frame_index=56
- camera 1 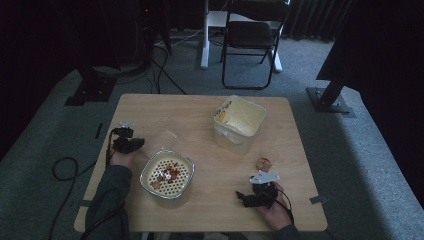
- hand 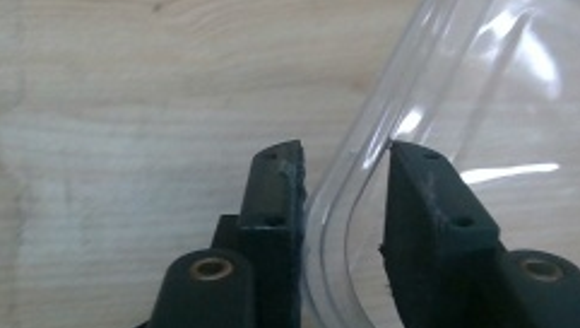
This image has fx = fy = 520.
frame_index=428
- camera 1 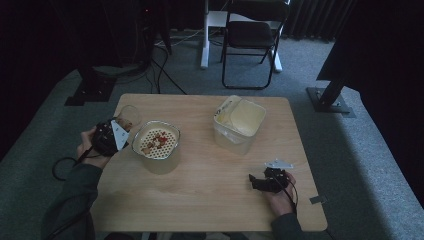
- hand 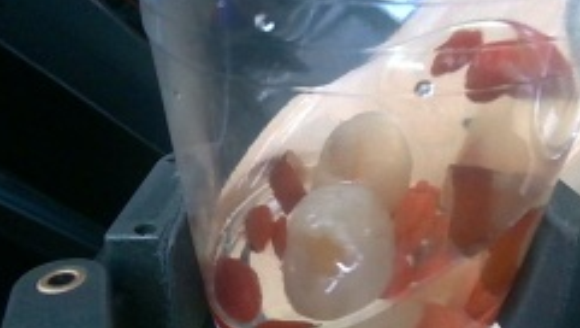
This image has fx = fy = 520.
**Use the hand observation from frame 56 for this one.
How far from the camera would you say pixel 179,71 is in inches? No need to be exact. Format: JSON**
{"answer_in": 6}

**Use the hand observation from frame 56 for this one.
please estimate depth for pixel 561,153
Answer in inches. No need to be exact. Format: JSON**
{"answer_in": 6}

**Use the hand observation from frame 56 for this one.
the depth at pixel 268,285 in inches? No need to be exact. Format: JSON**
{"answer_in": 3}

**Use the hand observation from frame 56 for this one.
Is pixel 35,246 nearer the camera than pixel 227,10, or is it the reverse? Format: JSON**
{"answer": "pixel 35,246"}

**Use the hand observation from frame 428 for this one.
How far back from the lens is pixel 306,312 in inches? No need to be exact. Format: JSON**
{"answer_in": 3}

